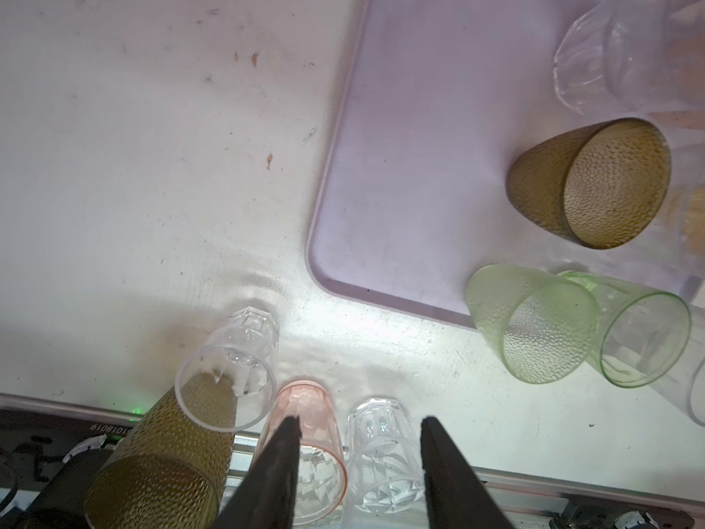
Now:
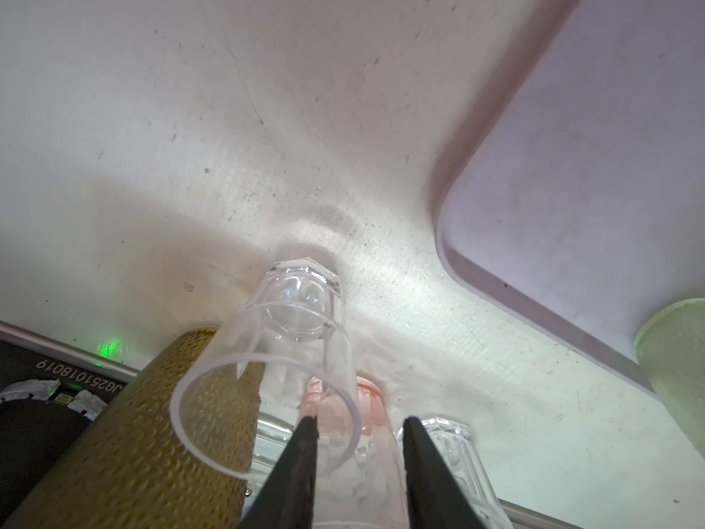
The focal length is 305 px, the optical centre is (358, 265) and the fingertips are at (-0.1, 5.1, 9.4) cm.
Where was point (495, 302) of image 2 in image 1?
[366, 303]
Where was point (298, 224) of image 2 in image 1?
[237, 288]
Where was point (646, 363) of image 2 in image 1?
[470, 314]
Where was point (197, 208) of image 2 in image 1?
[180, 295]
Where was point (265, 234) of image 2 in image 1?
[220, 300]
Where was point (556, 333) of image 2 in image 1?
[414, 312]
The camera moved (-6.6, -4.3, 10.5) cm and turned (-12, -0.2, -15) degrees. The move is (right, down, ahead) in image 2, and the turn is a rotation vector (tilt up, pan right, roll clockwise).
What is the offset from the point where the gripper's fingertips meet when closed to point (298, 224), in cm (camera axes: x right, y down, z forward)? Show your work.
In image 1: (237, 288)
Lens distortion: small
Corrected for the turn = (237, 288) rotated by (12, 0.2, 15) degrees = (243, 192)
Parallax in x = 243 − 298 = -55 px
Pixels from centre = 243 − 358 = -115 px
Depth = (focal length × move right − pixels from centre × move ahead) / parallax = (305 × (-6.6) − (-115) × 10.5) / (-55) = (-2013 − (-1207.5)) / (-55) = -805.5 / (-55) = 14.6 cm
Right of the camera ≈ -2.9 cm
Down from the camera ≈ -1.8 cm
Offset = (right, down, depth) − fingertips = (-2.9, -1.8, 14.6) − (-0.1, 5.1, 9.4) = (-2.8, -6.9, 5.2) cm
Between the fingers? no
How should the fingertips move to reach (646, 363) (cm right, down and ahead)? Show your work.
In image 1: (470, 314)
Lens distortion: small
Corrected for the turn = (470, 314) rotated by (12, 0.2, 15) degrees = (461, 277)
Parallax in x = 461 − 646 = -185 px
Pixels from centre = 461 − 358 = 103 px
Depth = (focal length × move right − pixels from centre × move ahead) / parallax = (305 × (-6.6) − 103 × 10.5) / (-185) = (-2013 − 1081.5) / (-185) = -3094.5 / (-185) = 16.7 cm
Right of the camera ≈ 15.8 cm
Down from the camera ≈ 5.1 cm
Offset = (right, down, depth) − fingertips = (15.8, 5.1, 16.7) − (-0.1, 5.1, 9.4) = (15.9, 0.0, 7.3) cm
Between the fingers? no
